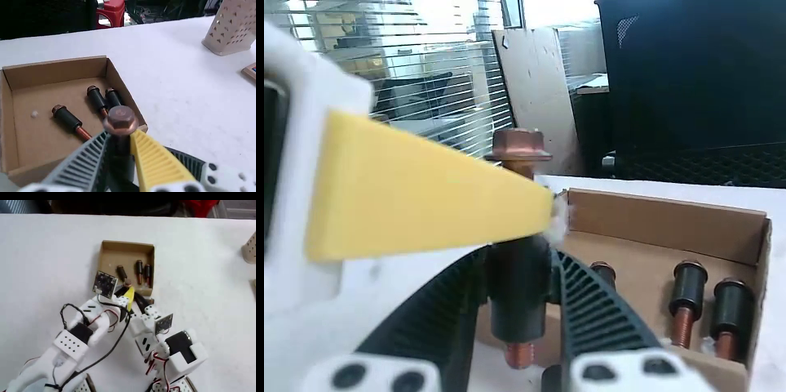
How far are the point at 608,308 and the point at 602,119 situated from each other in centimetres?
141.7

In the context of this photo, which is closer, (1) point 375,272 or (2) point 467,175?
(2) point 467,175

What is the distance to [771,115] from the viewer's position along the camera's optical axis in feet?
1.980

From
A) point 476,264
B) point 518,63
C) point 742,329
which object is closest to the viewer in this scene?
point 476,264

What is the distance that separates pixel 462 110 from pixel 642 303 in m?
0.959

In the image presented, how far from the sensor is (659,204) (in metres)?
0.280

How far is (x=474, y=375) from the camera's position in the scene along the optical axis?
21.8 cm

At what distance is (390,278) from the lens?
326 mm

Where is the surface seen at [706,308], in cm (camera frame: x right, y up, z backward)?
(10.7, -6.9, -22.7)

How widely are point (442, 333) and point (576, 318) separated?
33 millimetres

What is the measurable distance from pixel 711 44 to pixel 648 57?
10.1cm

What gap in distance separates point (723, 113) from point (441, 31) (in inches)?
32.10

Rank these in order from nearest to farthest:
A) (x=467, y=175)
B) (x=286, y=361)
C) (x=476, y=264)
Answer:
(x=467, y=175), (x=476, y=264), (x=286, y=361)

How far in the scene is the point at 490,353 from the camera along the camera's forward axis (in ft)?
0.757

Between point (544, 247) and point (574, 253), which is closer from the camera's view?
point (544, 247)

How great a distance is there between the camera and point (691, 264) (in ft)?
0.778

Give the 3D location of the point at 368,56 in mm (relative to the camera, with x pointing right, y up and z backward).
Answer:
(-414, 351, -930)

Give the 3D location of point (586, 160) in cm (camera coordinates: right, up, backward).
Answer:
(20.8, 14.0, -143.8)

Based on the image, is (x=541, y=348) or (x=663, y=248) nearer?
(x=541, y=348)

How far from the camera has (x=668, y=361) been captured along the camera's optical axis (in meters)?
0.077

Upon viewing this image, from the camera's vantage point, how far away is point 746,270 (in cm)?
25.7

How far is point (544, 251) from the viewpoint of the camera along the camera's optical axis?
0.414ft
